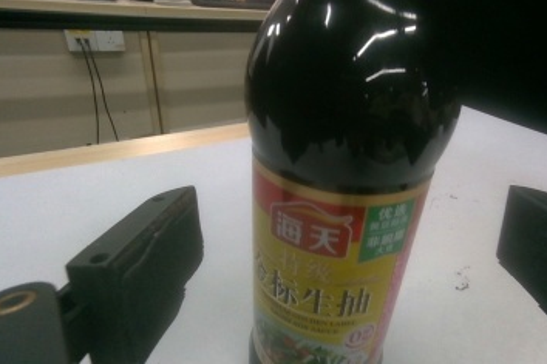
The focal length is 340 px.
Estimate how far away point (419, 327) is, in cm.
20.7
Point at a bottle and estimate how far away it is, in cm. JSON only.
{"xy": [354, 107], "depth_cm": 7.7}
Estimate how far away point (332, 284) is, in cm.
10.4
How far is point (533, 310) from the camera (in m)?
0.227
